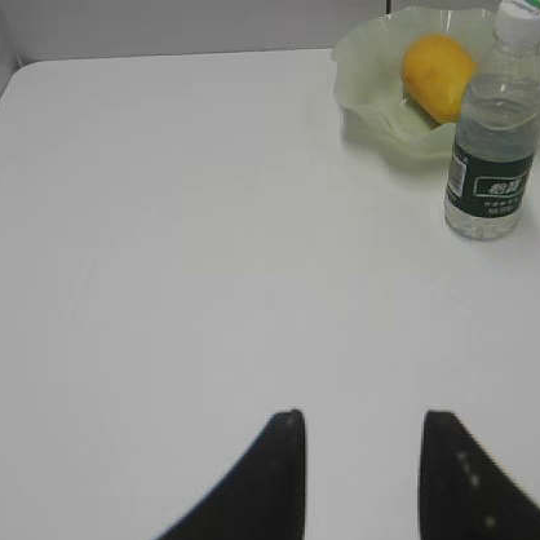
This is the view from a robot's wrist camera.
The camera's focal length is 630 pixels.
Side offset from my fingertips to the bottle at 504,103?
Right by 9.7cm.
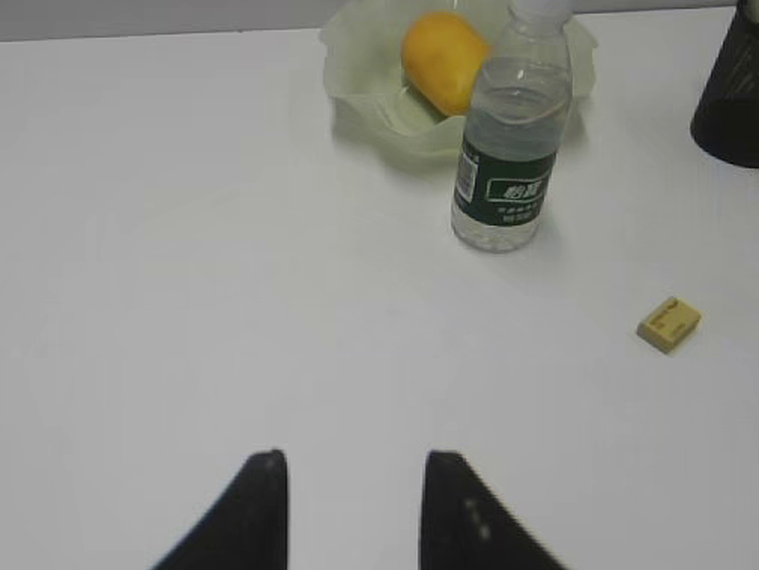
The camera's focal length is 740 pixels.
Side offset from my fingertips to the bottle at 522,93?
Right by 9.8cm.
